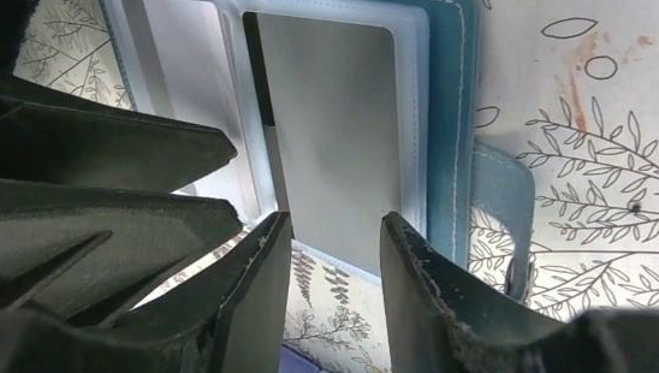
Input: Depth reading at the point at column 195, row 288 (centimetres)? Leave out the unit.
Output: 9.0
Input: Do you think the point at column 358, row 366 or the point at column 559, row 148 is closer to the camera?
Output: point at column 559, row 148
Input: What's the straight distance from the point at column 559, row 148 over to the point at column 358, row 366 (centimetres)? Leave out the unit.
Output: 14.9
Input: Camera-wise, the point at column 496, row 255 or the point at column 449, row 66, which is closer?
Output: point at column 449, row 66
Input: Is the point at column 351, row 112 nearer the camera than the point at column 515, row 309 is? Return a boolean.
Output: false
